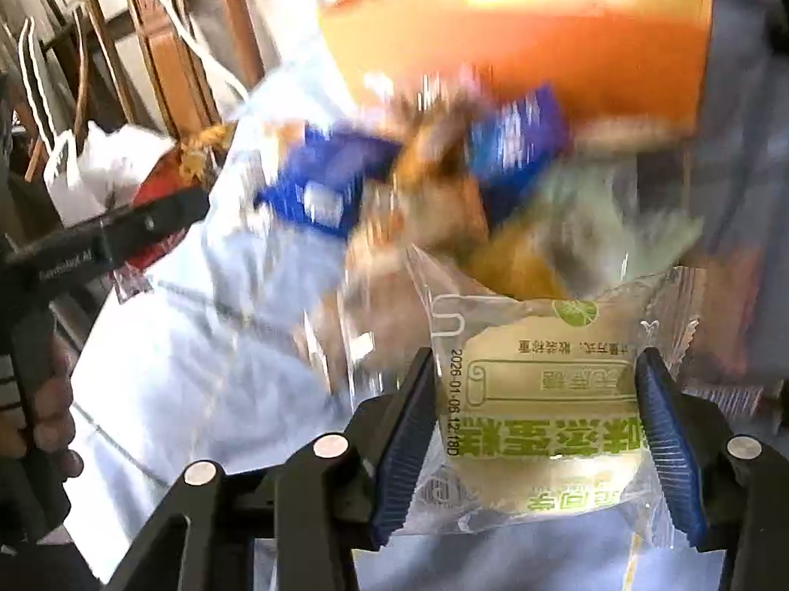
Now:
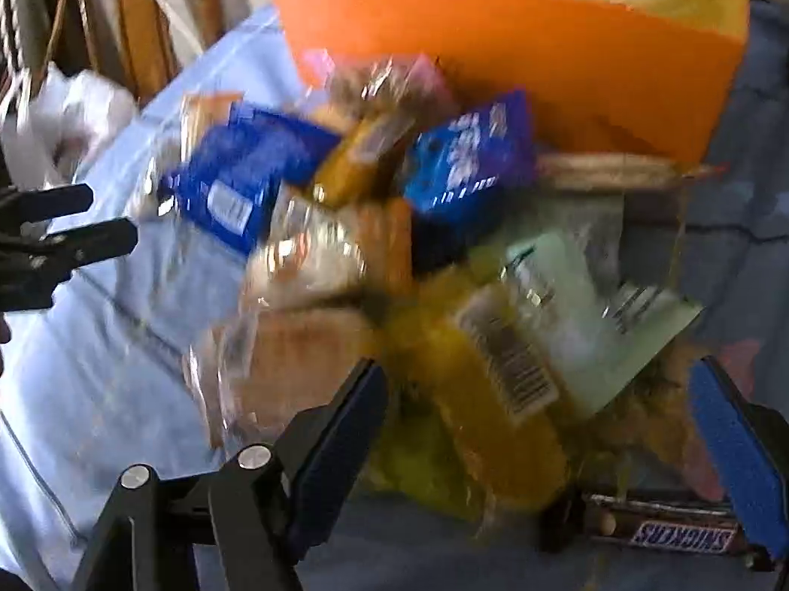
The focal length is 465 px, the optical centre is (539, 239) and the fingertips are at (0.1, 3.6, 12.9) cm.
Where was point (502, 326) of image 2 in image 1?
[559, 255]
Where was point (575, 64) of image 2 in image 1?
[585, 57]
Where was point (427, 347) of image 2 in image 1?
[506, 274]
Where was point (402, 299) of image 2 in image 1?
[481, 245]
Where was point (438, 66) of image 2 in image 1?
[476, 73]
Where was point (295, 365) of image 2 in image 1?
[408, 304]
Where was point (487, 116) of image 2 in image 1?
[523, 107]
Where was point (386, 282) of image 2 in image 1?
[468, 233]
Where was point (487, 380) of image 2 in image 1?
[554, 288]
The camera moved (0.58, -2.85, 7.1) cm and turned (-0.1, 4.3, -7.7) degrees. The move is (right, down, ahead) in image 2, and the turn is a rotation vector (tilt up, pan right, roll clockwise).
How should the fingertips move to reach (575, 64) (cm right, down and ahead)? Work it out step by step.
Match in image 1: (585, 57)
Lens distortion: small
Corrected for the turn = (585, 57) rotated by (0.1, -4.3, 7.7) degrees = (574, 63)
Parallax in x = 574 - 575 = -1 px, too small to triangulate
Depth by eye ≈ 25.0 cm
Right of the camera ≈ 2.0 cm
Down from the camera ≈ -9.9 cm
From the fingertips = (right, down, depth) - fingertips = (2.0, -9.9, 25.0) - (0.1, 3.6, 12.9) = (1.9, -13.5, 12.1) cm
Is that point where the fingertips would close? no
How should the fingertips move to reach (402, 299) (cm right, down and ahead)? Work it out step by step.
Match in image 1: (481, 245)
Lens distortion: small
Corrected for the turn = (481, 245) rotated by (0.1, -4.3, 7.7) degrees = (445, 234)
Parallax in y = 234 - 299 = -65 px
Pixels from centre = 234 - 239 = -5 px
Depth = (focal length · move down - pixels from centre · move ahead) / parallax = (465 · (-2.85) - (-5) · 7.1) / (-65) = (-1325.25 - (-35.5)) / (-65) = -1289.75 / (-65) = 19.8 cm
Right of the camera ≈ -6.1 cm
Down from the camera ≈ 2.7 cm
From the fingertips = (right, down, depth) - fingertips = (-6.1, 2.7, 19.8) - (0.1, 3.6, 12.9) = (-6.2, -0.9, 6.9) cm
Is that point where the fingertips would close? no
